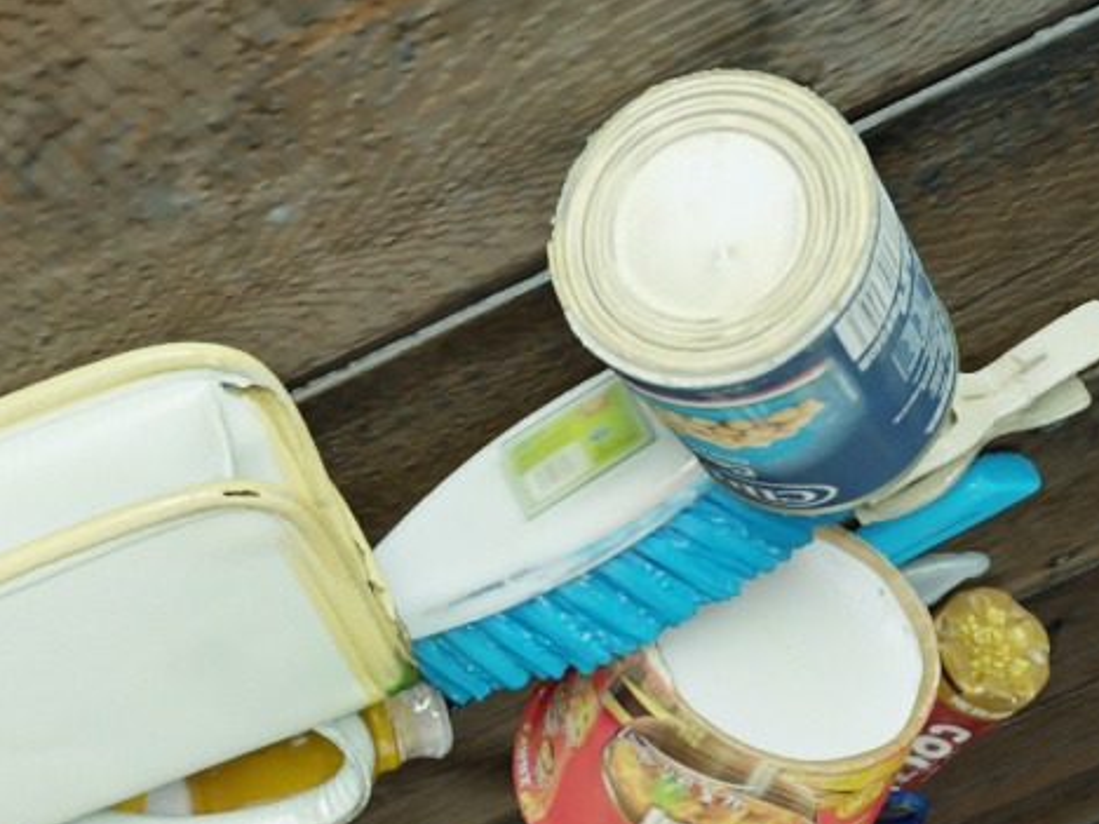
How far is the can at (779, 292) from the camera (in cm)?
51.6
